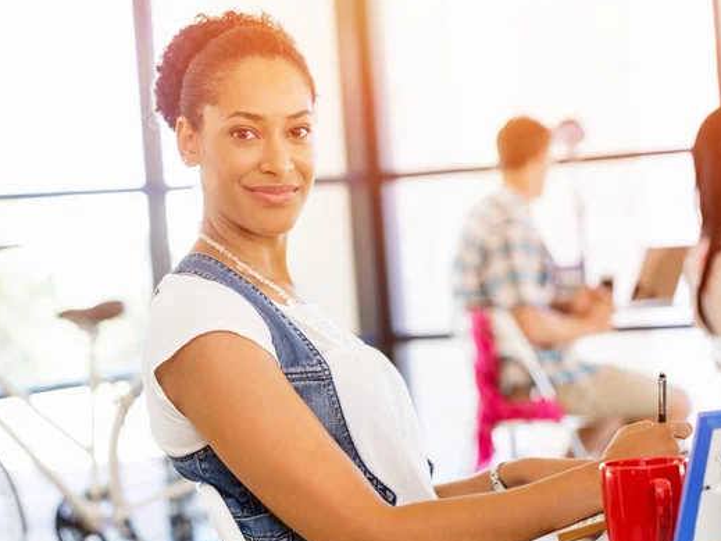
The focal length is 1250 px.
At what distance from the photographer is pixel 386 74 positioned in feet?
17.2

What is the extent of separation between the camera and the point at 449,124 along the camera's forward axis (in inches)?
202

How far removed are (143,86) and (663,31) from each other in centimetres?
188

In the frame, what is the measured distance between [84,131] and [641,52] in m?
2.03

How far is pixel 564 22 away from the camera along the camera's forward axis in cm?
479

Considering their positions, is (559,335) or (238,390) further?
(559,335)

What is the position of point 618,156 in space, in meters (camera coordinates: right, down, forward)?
(0.98, -0.43, 4.75)

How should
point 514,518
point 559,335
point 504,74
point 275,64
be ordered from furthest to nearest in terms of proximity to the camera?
point 504,74 → point 559,335 → point 275,64 → point 514,518

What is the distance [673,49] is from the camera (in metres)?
4.55

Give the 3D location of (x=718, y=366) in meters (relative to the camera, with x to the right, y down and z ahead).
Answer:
(0.92, 0.25, 3.21)

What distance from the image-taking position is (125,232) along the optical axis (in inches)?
171

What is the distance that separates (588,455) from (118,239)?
1751 millimetres

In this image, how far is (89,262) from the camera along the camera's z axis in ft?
14.1

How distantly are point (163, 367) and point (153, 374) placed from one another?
0.03 metres

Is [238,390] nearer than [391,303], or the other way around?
[238,390]

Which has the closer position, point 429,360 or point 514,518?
point 514,518

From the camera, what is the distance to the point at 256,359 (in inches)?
49.5

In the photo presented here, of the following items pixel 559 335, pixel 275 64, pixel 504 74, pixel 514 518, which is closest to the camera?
pixel 514 518

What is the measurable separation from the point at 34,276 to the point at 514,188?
1625 millimetres

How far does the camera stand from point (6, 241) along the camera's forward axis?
13.7 feet

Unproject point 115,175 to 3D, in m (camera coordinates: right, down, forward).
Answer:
(-0.85, -0.33, 4.35)

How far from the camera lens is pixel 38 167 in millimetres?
4210

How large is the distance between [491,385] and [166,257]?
122 cm
